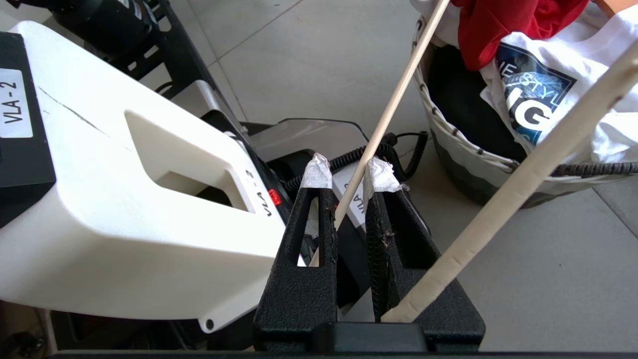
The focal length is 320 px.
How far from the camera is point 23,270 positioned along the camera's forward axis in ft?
0.447

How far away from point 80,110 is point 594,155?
0.475 metres

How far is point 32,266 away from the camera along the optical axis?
0.136 meters

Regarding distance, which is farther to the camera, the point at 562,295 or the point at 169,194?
the point at 562,295

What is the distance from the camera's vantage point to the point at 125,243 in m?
0.150

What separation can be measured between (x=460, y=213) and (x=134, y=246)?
2.348 ft

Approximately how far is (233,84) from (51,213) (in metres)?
0.976

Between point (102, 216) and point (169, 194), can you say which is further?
point (169, 194)

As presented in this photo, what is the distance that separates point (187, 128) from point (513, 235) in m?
0.704

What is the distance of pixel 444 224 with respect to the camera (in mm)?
745

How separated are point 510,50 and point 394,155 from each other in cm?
24.2

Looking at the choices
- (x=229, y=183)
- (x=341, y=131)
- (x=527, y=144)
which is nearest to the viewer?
(x=229, y=183)

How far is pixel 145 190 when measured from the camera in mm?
179

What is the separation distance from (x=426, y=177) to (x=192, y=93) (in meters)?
0.564

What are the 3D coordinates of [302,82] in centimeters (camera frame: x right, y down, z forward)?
(-5.4, -28.8, 95.6)

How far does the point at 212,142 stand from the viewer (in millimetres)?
315

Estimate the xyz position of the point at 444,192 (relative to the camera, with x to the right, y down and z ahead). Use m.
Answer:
(0.292, 0.030, 0.759)

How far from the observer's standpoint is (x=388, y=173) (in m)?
0.110

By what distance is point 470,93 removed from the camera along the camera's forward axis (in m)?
0.472

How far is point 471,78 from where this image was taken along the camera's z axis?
0.481 m

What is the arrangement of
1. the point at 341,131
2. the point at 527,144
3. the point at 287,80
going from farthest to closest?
the point at 287,80 → the point at 341,131 → the point at 527,144

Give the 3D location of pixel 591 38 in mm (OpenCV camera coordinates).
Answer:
(379, -197, 448)

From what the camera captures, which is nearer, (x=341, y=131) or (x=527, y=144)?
(x=527, y=144)
